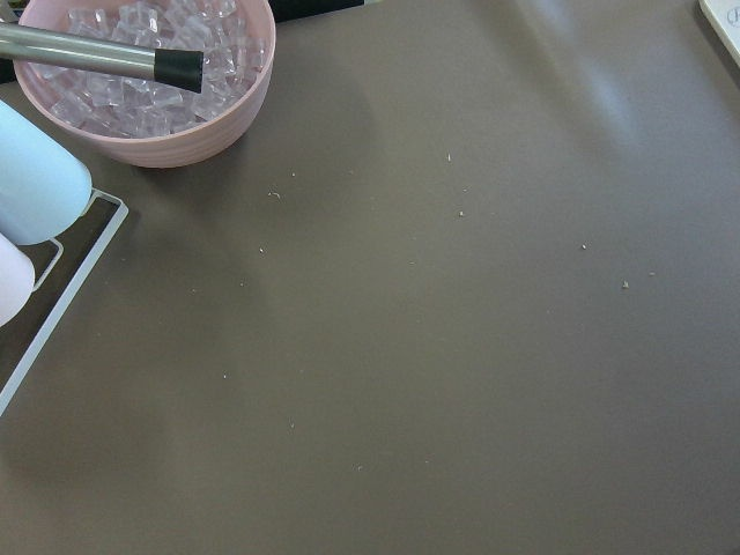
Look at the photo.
Input: Given the spot at 500,44 and the spot at 106,121, return the one farther from the camera.
Output: the spot at 500,44
Input: Based on this photo, what's the distance between the spot at 500,44 and the spot at 167,105?
Output: 342 mm
Input: What's the camera's distance to the spot at 271,221?
Output: 477 mm
Input: For my depth test, please say which of the spot at 58,227 and the spot at 167,105 is the farther object.
Output: the spot at 167,105
Input: Report the depth value at the spot at 297,215.
Output: 481 mm
Input: Estimate the distance that separates the spot at 297,215 and the spot at 271,221.
Output: 24 mm
Input: Could you work out the distance between the spot at 106,121 and the spot at 58,227?
Output: 117 mm
Input: What depth would a depth sensor at the camera report for the spot at 241,285?
Output: 455 mm
